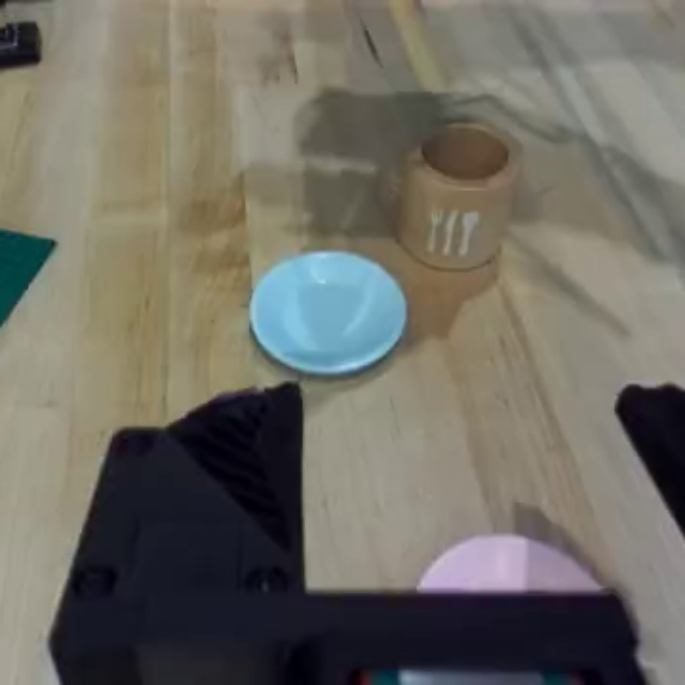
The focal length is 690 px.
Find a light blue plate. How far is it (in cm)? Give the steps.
Position in the image: (330, 311)
Opposite edges: (250, 313), (408, 313)
Apparent span = 408 - 250 = 158 px
Real span ~ 8.0 cm
Depth = focal length * real span / apparent span = 690 * 8.0 / 158 = 34.9 cm
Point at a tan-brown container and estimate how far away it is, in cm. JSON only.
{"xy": [457, 195], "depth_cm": 33.9}
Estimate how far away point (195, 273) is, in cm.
38.3
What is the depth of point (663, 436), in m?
0.162
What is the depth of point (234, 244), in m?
0.396
